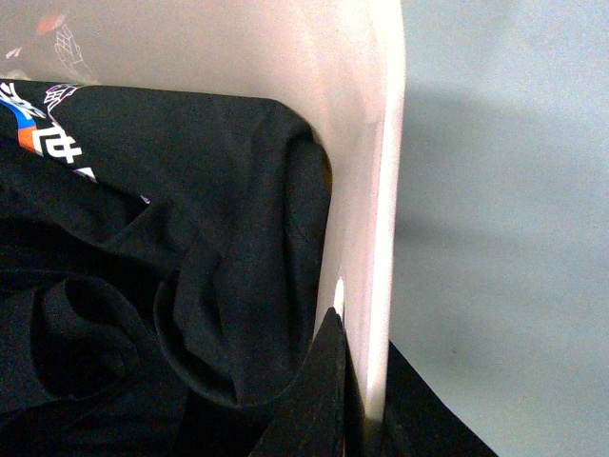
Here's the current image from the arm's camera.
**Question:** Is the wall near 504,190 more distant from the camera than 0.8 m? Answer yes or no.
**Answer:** No.

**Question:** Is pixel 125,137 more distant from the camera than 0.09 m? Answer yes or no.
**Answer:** Yes.

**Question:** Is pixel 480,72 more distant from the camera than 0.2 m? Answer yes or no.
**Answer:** Yes.

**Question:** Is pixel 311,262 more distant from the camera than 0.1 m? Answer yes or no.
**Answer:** Yes.

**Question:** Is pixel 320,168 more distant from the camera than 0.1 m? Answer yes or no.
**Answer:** Yes.

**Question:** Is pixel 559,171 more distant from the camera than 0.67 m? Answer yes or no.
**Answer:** No.

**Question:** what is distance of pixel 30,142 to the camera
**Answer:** From the lens, pixel 30,142 is about 0.237 m away.

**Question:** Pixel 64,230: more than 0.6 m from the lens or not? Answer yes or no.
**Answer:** No.

